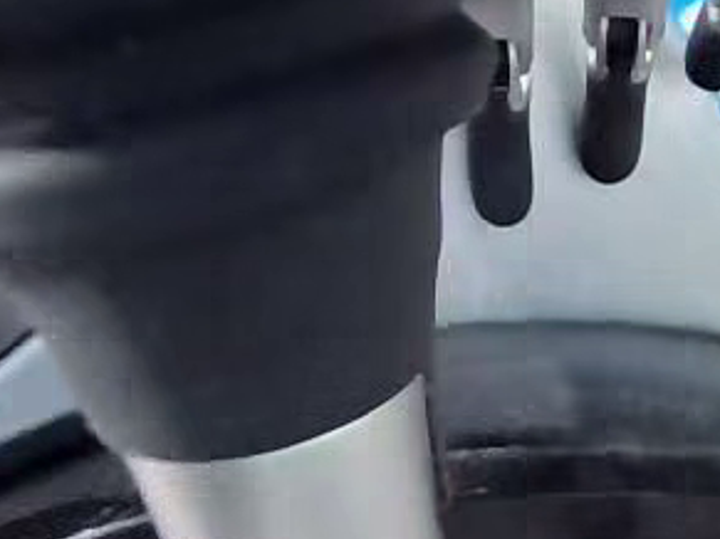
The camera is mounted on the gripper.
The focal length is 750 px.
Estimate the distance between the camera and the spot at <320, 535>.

7.5 cm

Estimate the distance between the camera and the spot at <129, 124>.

5.8 cm

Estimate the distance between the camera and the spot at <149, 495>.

7.9 cm

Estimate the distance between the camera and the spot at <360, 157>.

6.1 cm

